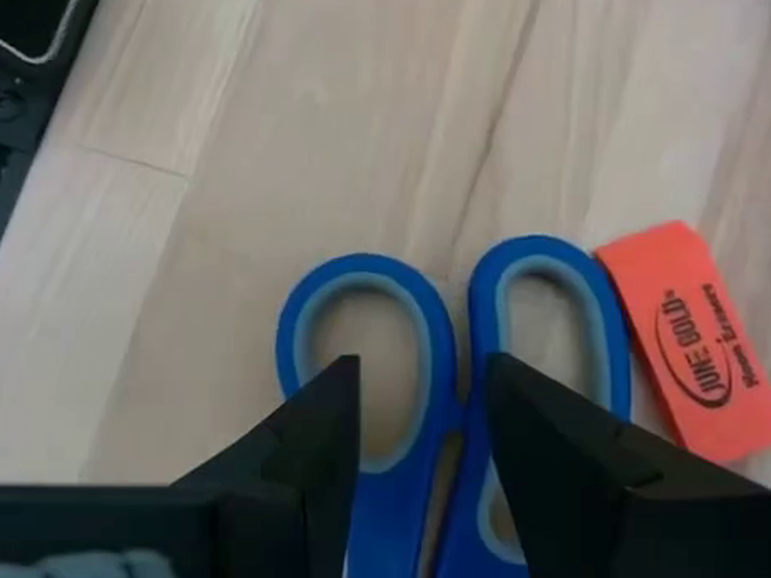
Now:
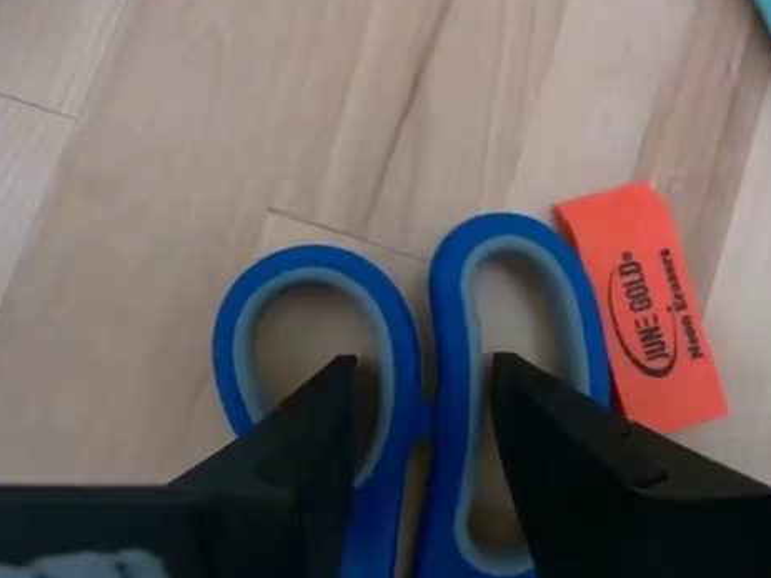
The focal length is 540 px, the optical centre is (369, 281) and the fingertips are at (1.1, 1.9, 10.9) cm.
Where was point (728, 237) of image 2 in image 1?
out of view
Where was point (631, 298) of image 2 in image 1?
[679, 334]
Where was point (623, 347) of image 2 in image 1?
[675, 378]
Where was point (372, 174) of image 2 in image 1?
[453, 214]
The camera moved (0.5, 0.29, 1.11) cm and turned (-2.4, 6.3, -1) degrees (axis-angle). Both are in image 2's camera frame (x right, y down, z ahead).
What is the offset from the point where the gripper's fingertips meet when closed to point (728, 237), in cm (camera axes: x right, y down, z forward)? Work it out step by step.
Same point in image 1: out of view, so can't triangulate
Depth ≈ 11.1 cm
Right of the camera = (x - centre x) * depth / focal length = (728 - 369) * 11.1 / 540 = 7.4 cm
Down from the camera = (y - centre y) * depth / focal length = (237 - 281) * 11.1 / 540 = -0.9 cm
Offset = (right, down, depth) - fingertips = (7.4, -0.9, 11.1) - (1.1, 1.9, 10.9) = (6.3, -2.8, 0.2) cm
If I closed now, would that point be between the fingertips? no
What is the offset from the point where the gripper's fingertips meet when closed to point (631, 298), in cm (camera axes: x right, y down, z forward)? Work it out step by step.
Same point in image 1: (679, 334)
Lens distortion: too large to triangulate
Depth ≈ 10.5 cm
Right of the camera = (x - centre x) * depth / focal length = (631 - 369) * 10.5 / 540 = 5.1 cm
Down from the camera = (y - centre y) * depth / focal length = (298 - 281) * 10.5 / 540 = 0.3 cm
Offset = (right, down, depth) - fingertips = (5.1, 0.3, 10.5) - (1.1, 1.9, 10.9) = (4.0, -1.6, -0.4) cm
If I closed now, would that point be between the fingertips? maybe
